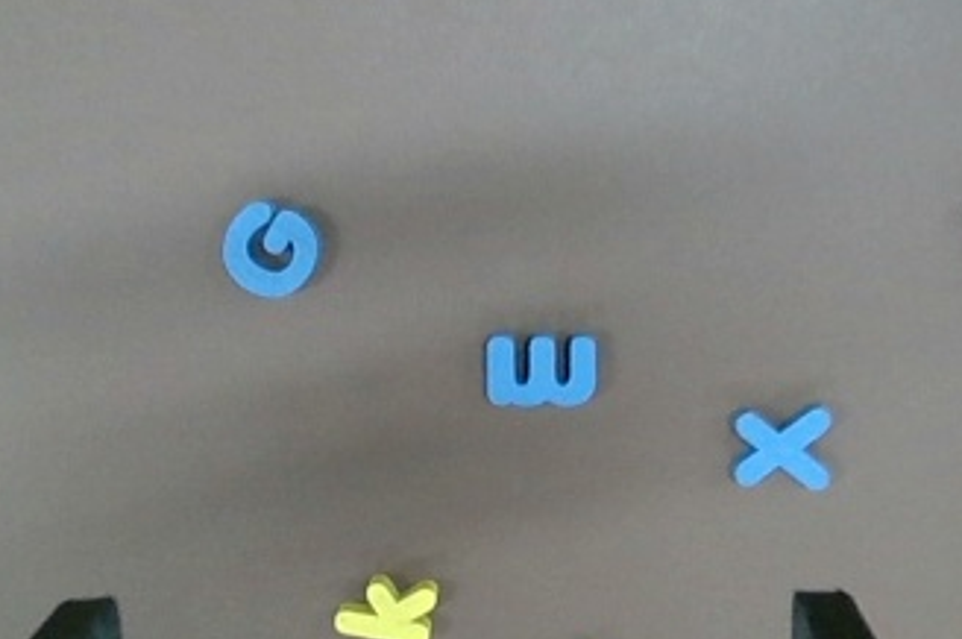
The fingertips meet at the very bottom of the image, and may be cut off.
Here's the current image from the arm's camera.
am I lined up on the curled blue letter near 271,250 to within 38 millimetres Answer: nope
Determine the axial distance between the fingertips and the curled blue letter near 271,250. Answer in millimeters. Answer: approximately 218 millimetres
